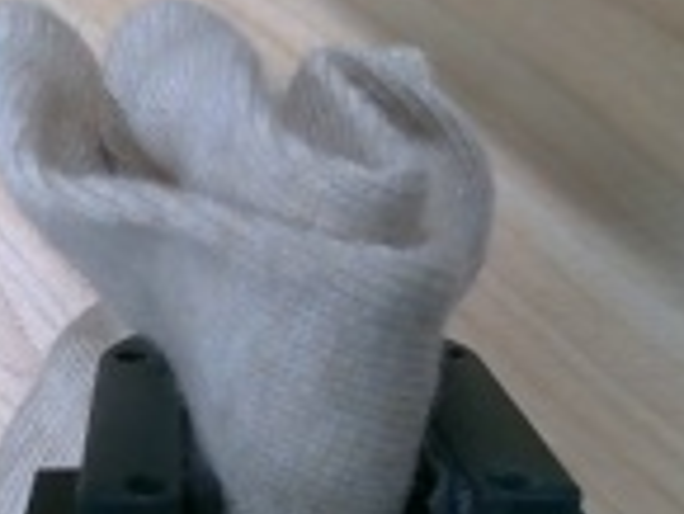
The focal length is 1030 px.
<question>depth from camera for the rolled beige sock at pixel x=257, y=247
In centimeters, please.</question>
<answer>The camera is 7.6 cm from the rolled beige sock at pixel x=257, y=247.</answer>
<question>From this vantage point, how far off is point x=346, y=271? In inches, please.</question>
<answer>I'd say 3.0 in.</answer>
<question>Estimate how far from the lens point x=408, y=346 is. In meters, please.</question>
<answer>The camera is 0.077 m from point x=408, y=346.</answer>
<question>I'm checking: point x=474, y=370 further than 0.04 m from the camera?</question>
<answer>Yes.</answer>
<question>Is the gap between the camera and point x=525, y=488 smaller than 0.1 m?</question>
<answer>Yes.</answer>
